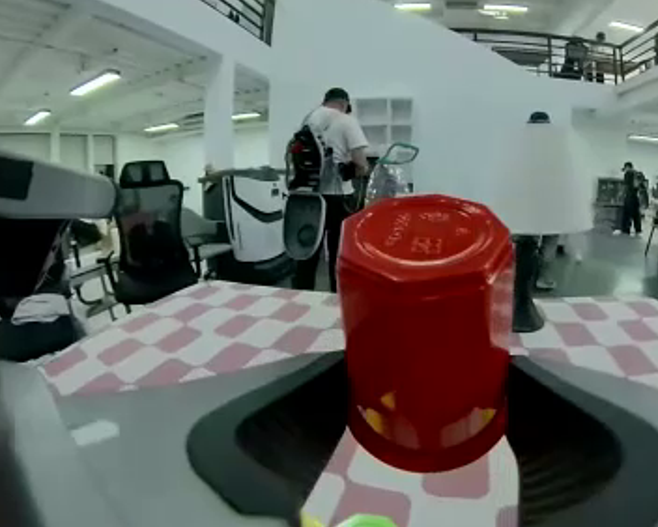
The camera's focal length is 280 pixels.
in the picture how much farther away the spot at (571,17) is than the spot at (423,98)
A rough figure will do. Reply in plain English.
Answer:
It's 0.5 m farther away.
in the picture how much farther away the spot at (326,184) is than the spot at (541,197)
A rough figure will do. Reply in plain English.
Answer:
It's 1.4 m farther away.
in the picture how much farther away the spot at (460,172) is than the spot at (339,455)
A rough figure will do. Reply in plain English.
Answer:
It's 2.4 m farther away.
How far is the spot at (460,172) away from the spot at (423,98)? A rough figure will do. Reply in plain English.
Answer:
~0.9 m
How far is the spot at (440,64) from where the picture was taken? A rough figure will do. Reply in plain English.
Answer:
Depth: 2.3 m.
